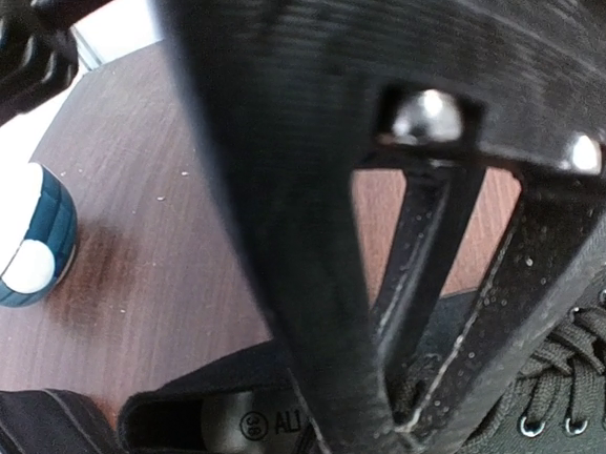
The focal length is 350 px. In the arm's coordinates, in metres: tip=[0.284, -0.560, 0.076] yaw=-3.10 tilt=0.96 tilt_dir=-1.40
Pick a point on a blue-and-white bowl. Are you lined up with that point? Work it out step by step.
Blue-and-white bowl: pixel (38, 214)
Spot straight below the gripper: (373, 427)
Gap right in the image: about -0.207 m
Gap up in the image: about 0.101 m
Image right, in the arm's axes = (cos(yaw), sin(yaw)) = (cos(-3.10), sin(-3.10)) = (-0.999, -0.042)
Image up, in the arm's axes = (-sin(yaw), cos(yaw)) = (0.042, -0.999)
Move = gap right * image right + gap up * image up = -0.207 * (-0.999, -0.042) + 0.101 * (0.042, -0.999) = (0.211, -0.092) m
New position = tip + move = (0.284, -0.560) + (0.211, -0.092) = (0.495, -0.652) m
Length of the move = sqrt(0.211^2 + (-0.092)^2) = 0.230 m
Lined up (within 0.02 m)? 0.230 >= 0.02, so no
